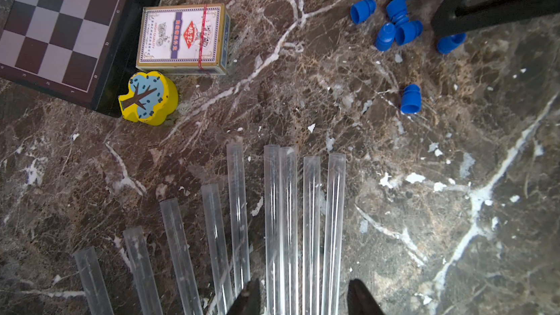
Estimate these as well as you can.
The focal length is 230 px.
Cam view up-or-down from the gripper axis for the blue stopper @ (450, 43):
up
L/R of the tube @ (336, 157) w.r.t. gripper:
right
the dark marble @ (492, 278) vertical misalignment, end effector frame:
down: 7.1 cm
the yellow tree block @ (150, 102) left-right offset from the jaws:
left: 14.8 cm
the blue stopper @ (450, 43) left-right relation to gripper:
right
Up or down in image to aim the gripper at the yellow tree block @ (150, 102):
up
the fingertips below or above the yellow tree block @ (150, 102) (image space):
below
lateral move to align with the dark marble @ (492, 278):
right: 15.4 cm
